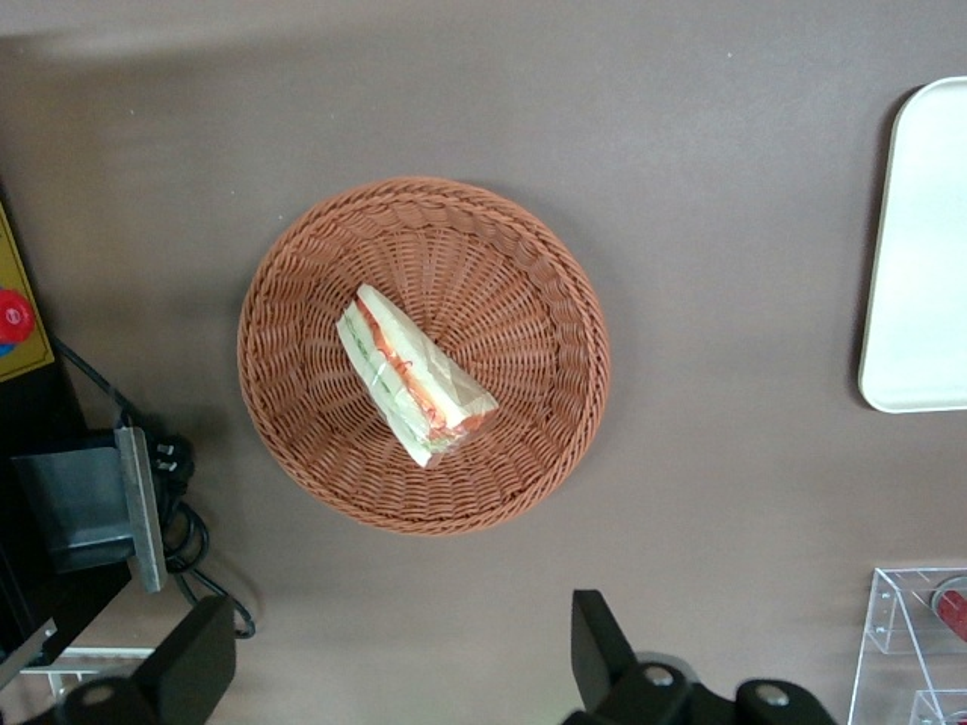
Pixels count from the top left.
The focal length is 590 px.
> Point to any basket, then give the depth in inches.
(529, 272), 18.5 inches
